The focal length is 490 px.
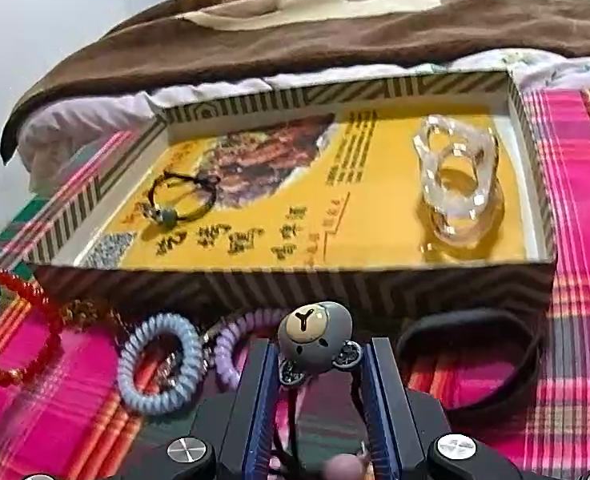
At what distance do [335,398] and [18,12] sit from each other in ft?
5.720

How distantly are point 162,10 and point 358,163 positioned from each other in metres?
0.886

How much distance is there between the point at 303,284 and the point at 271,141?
20.8 centimetres

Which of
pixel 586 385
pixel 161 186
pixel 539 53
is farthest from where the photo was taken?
pixel 539 53

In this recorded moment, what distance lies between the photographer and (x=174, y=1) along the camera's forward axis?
1.032m

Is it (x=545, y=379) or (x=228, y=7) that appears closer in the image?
(x=545, y=379)

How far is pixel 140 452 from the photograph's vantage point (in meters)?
0.208

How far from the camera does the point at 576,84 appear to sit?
0.493 m

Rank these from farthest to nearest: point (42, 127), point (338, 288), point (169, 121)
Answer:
point (42, 127), point (169, 121), point (338, 288)

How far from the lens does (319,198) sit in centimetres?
32.6

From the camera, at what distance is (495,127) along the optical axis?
1.143 ft

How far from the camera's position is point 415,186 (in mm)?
312

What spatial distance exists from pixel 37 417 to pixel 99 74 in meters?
0.700

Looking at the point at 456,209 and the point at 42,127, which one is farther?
the point at 42,127

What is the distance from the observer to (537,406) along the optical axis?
178mm

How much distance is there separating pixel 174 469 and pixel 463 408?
0.137m

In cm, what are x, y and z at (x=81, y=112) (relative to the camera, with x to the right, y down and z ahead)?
(-35.7, -21.0, 74.9)

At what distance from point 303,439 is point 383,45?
63.2 cm

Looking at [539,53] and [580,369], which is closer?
[580,369]

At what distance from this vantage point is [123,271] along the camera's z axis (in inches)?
10.51

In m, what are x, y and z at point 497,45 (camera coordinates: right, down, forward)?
(0.277, -0.268, 0.602)

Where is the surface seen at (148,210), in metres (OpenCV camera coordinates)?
(-0.106, -0.021, 0.345)

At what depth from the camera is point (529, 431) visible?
0.171 meters
